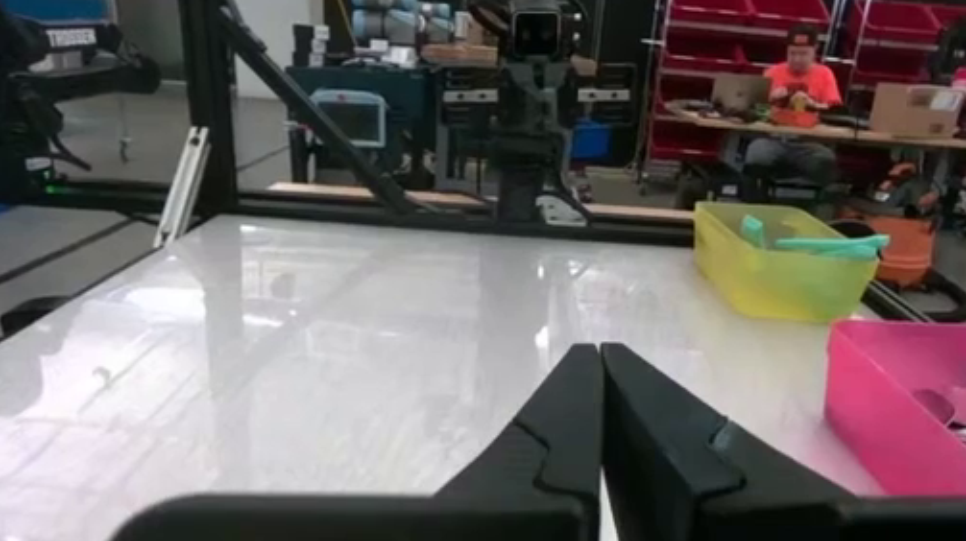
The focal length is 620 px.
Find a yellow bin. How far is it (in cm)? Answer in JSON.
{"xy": [776, 284], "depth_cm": 56.0}
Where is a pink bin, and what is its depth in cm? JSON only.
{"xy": [888, 421], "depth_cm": 35.2}
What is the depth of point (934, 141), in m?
3.004
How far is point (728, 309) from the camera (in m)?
0.598
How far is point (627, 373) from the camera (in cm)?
9.1
